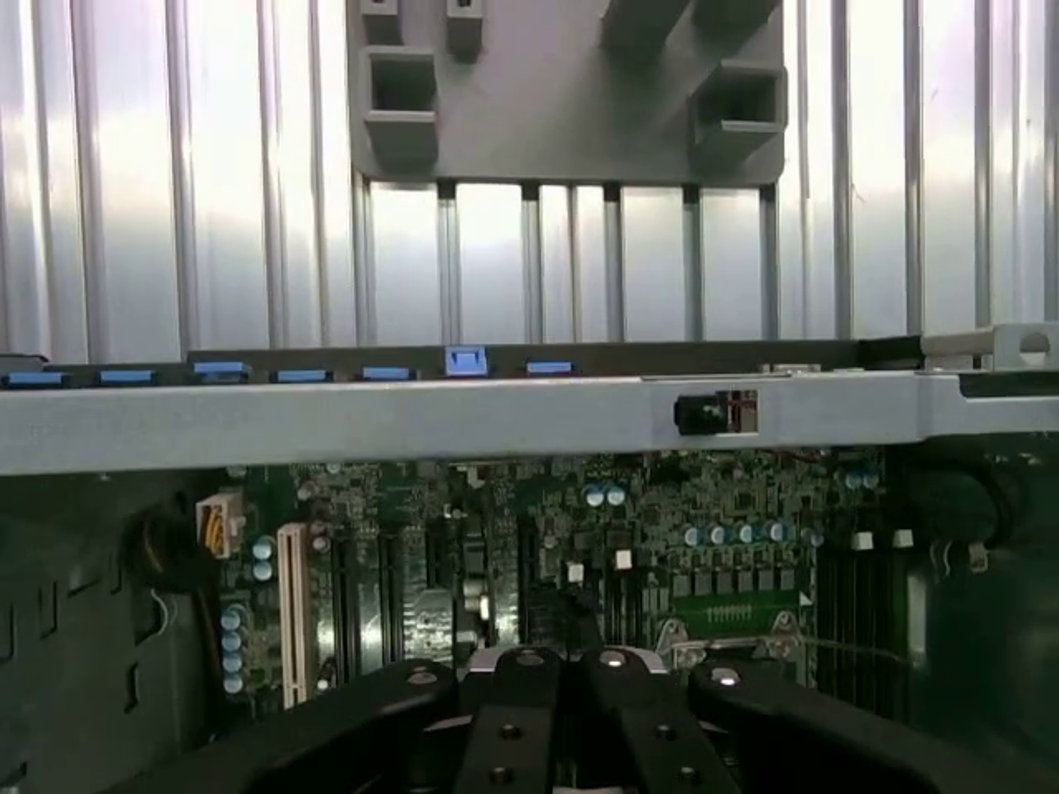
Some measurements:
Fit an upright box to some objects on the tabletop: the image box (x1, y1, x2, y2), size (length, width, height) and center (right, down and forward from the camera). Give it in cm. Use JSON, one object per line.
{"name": "gray plastic fixture", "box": [362, 46, 438, 169], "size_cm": [3.7, 2.9, 4.3], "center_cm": [-5.5, -12.2, 28.3]}
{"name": "gray plastic fixture", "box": [688, 60, 786, 170], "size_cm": [3.5, 3.3, 4.4], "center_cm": [9.2, -12.7, 30.1]}

